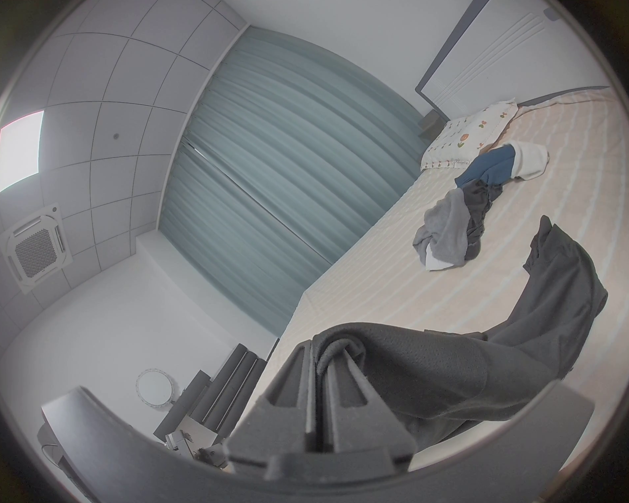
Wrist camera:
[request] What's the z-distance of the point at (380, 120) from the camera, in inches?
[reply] about 49.1 in
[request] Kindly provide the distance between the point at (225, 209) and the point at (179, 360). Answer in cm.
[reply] about 210.0 cm
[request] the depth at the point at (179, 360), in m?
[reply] about 1.667 m
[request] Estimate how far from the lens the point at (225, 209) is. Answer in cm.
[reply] about 191.5 cm
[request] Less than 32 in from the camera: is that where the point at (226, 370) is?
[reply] no
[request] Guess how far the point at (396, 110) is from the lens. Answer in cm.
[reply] about 117.8 cm
